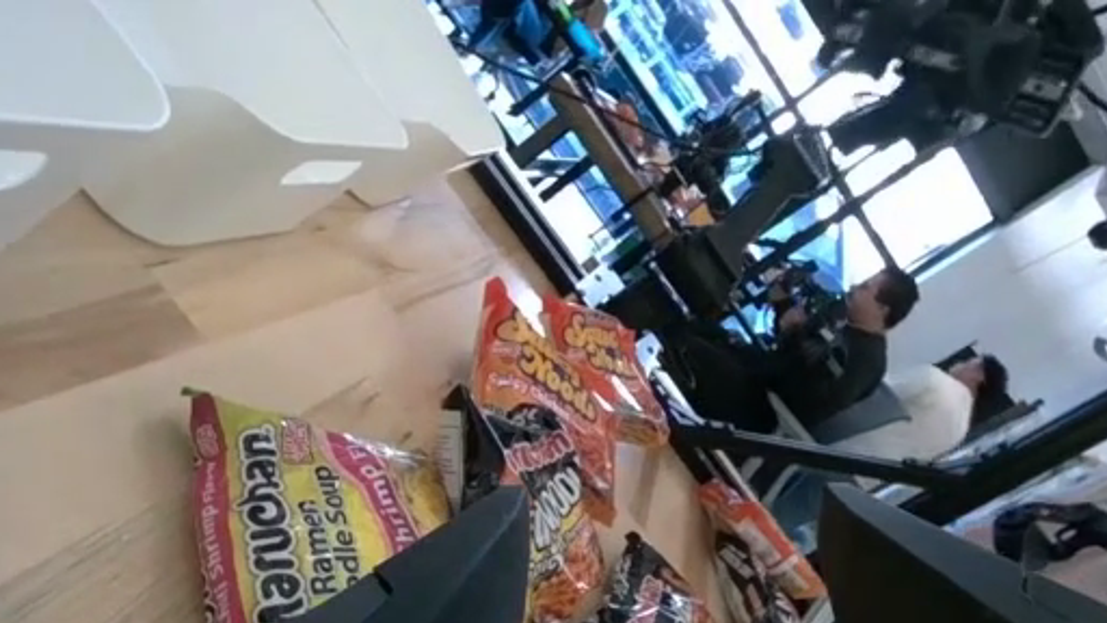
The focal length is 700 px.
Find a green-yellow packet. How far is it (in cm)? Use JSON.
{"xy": [301, 509], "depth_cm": 24.0}
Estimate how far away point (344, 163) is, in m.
0.338
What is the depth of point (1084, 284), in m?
2.949
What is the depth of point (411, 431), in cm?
37.4
